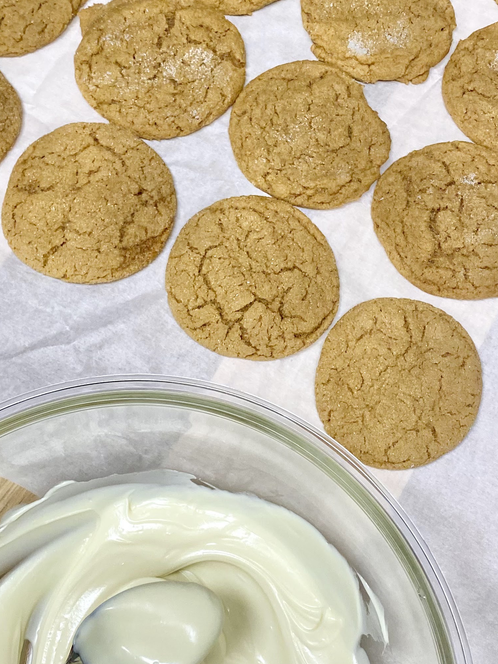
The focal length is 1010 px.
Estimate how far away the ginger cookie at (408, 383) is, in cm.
43.6
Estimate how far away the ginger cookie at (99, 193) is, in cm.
44.6
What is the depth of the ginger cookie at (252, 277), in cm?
44.3
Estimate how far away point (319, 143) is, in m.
0.455
